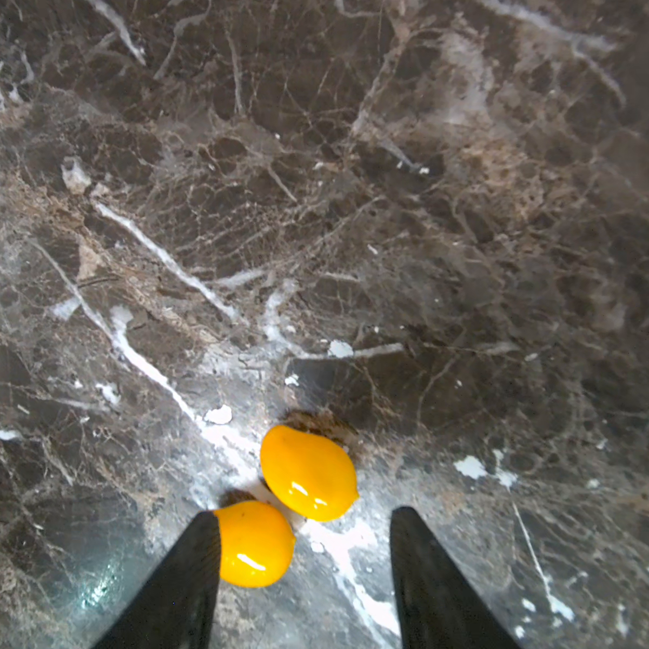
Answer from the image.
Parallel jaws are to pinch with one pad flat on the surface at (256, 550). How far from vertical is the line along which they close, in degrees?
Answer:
14°
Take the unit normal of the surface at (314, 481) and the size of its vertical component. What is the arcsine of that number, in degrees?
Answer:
78°
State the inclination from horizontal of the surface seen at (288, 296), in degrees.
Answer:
0°
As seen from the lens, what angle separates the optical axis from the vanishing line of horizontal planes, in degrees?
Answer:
81°
